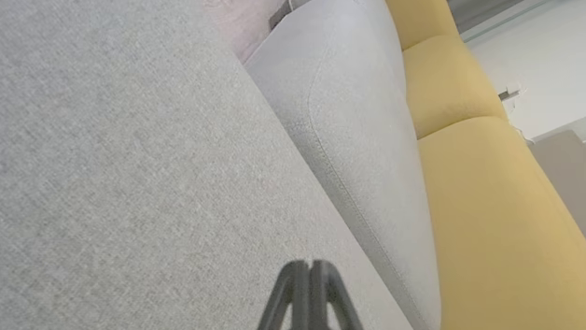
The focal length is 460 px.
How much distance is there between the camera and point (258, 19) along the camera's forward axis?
1.773 meters

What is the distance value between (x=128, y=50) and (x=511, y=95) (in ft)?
8.019

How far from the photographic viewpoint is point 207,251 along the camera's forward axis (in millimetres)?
236

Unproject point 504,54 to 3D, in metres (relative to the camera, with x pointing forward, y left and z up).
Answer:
(2.867, -1.293, 0.670)

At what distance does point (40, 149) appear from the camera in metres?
0.180

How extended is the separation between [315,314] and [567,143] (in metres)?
2.038

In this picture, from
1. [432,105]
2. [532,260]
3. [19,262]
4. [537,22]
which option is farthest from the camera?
[537,22]

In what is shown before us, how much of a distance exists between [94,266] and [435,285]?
0.840 metres

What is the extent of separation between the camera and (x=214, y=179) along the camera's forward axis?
10.69 inches

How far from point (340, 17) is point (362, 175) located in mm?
670

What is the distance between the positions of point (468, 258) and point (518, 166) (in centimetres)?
40.6

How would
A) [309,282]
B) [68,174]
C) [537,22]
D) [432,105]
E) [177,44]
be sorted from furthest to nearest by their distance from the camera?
[537,22] → [432,105] → [177,44] → [68,174] → [309,282]

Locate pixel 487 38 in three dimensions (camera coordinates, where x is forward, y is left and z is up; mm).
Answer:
(3270, -1349, 867)

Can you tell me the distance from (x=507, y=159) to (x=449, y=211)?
272 mm

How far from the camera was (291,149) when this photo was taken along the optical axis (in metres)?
0.438

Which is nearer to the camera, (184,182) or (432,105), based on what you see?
(184,182)

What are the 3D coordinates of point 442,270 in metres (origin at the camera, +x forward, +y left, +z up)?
(1.071, -0.363, -0.254)

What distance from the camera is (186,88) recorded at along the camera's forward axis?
0.296 meters

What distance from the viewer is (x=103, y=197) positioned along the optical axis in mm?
195

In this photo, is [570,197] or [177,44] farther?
[570,197]

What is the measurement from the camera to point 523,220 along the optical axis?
3.566 ft

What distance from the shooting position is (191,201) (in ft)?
0.802
